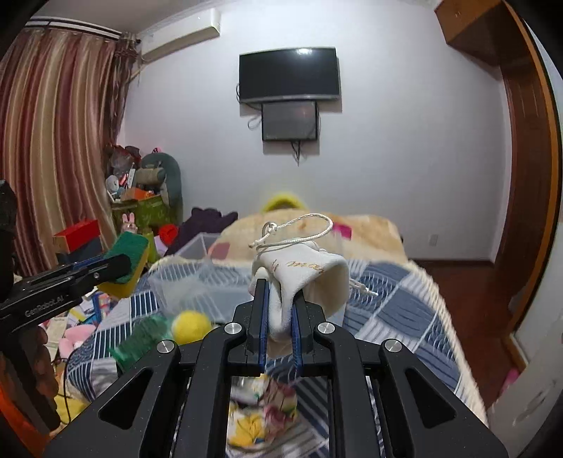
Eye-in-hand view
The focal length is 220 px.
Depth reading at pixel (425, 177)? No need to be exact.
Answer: Approx. 1.4 m
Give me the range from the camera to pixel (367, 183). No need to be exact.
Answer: Approx. 1.5 m
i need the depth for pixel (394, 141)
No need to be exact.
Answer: Approx. 1.3 m
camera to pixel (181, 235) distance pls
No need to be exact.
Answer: Approx. 0.8 m
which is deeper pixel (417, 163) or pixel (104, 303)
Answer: Pixel (417, 163)
